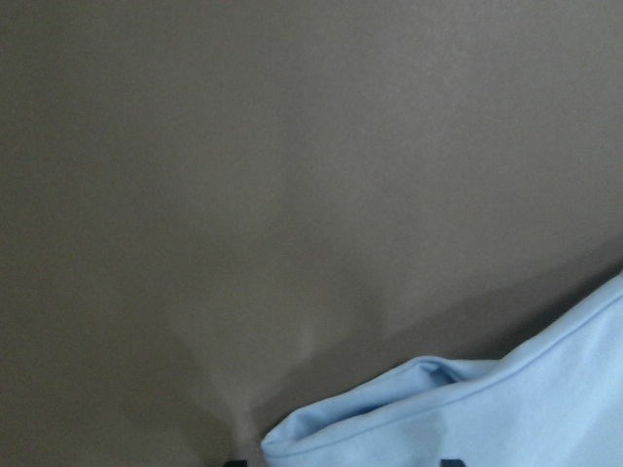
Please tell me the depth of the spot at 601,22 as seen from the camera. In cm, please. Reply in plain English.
The camera sees the spot at 601,22 at a depth of 20.2 centimeters.
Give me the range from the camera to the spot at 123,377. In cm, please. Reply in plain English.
The camera is separated from the spot at 123,377 by 15.7 centimeters.
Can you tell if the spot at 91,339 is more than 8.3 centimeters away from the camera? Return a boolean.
true
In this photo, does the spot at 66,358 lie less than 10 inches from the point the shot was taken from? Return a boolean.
true
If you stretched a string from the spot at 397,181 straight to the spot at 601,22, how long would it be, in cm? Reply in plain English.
The actual distance between the spot at 397,181 and the spot at 601,22 is close to 12.3 centimeters.
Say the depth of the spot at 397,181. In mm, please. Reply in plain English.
The distance from the camera to the spot at 397,181 is 181 millimeters.
